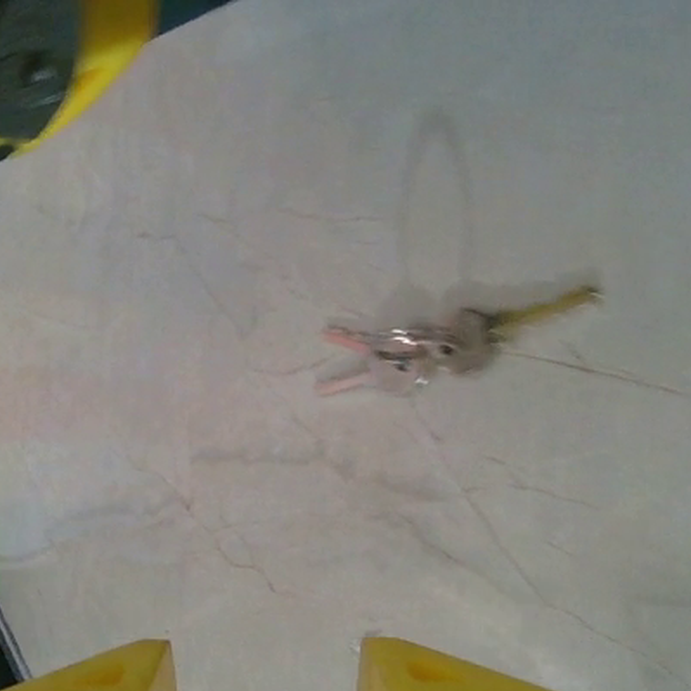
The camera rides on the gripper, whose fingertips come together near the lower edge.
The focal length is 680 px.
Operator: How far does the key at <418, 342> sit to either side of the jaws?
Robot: 4.0 cm to the right.
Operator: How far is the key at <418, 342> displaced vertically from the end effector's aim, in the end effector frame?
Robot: 1.3 cm up.
